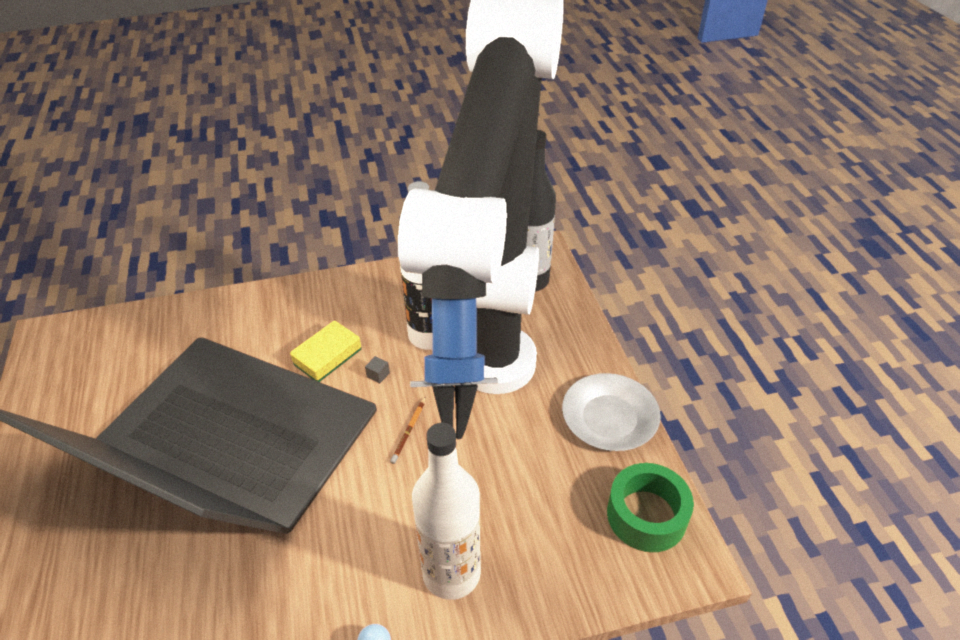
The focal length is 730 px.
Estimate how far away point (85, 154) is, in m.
2.765
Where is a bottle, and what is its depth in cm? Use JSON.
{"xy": [447, 519], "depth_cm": 79.5}
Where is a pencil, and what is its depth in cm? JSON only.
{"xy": [407, 432], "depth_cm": 110.4}
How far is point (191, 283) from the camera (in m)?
2.250
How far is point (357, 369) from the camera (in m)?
1.203
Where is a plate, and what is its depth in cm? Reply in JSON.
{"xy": [611, 412], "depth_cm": 113.2}
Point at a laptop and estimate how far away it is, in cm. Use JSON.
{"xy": [224, 437], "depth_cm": 109.5}
